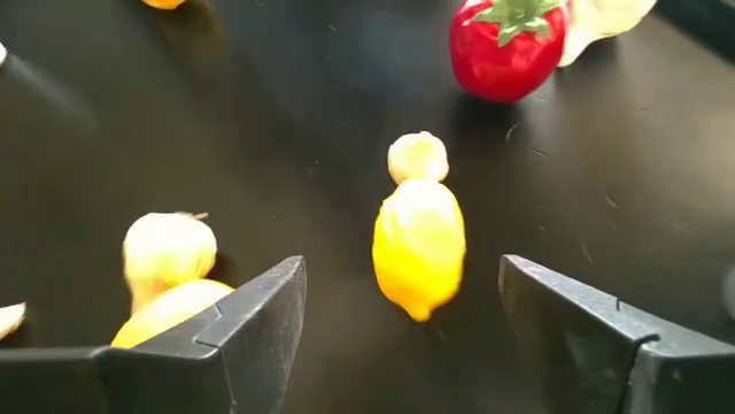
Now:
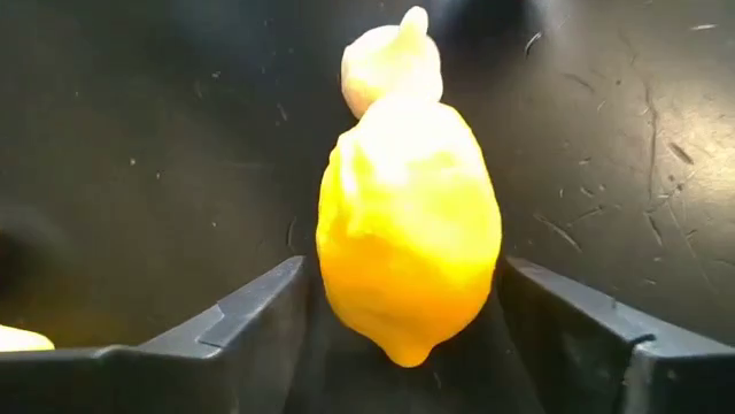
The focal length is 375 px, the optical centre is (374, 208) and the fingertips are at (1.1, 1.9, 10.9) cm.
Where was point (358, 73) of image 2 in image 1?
[397, 162]
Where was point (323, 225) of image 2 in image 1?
[375, 248]
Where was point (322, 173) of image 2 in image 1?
[375, 218]
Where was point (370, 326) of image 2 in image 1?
[398, 300]
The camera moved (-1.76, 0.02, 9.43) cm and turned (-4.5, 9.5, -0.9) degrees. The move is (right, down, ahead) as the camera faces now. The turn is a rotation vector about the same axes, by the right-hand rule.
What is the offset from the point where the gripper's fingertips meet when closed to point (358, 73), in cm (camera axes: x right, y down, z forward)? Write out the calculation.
In image 1: (397, 162)
Lens distortion: small
With the camera's turn undone = (397, 162) rotated by (4.5, -9.5, 0.9) degrees = (335, 131)
Parallax in y = 131 - 73 = 58 px
Pixels from centre = 131 - 208 = -77 px
Depth = (focal length * move down - pixels from centre * move ahead) / parallax = (375 * 0.02 - (-77) * 9.43) / 58 = (7.5 - (-726.11)) / 58 = 733.61 / 58 = 12.6 cm
Right of the camera = (x - centre x) * depth / focal length = (358 - 374) * 12.6 / 375 = -0.5 cm
Down from the camera = (y - centre y) * depth / focal length = (73 - 208) * 12.6 / 375 = -4.5 cm
Offset = (right, down, depth) - fingertips = (-0.5, -4.5, 12.6) - (1.1, 1.9, 10.9) = (-1.6, -6.4, 1.7) cm
Is that point where the fingertips would close? no
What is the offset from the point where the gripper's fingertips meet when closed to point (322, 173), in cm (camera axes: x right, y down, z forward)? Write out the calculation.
In image 1: (375, 218)
Lens distortion: small
With the camera's turn undone = (375, 218) rotated by (4.5, -9.5, 0.9) degrees = (312, 188)
Parallax in y = 188 - 173 = 15 px
Pixels from centre = 188 - 208 = -20 px
Depth = (focal length * move down - pixels from centre * move ahead) / parallax = (375 * 0.02 - (-20) * 9.43) / 15 = (7.5 - (-188.6)) / 15 = 196.1 / 15 = 13.1 cm
Right of the camera = (x - centre x) * depth / focal length = (322 - 374) * 13.1 / 375 = -1.8 cm
Down from the camera = (y - centre y) * depth / focal length = (173 - 208) * 13.1 / 375 = -1.2 cm
Offset = (right, down, depth) - fingertips = (-1.8, -1.2, 13.1) - (1.1, 1.9, 10.9) = (-2.9, -3.1, 2.2) cm
Is that point where the fingertips would close? no
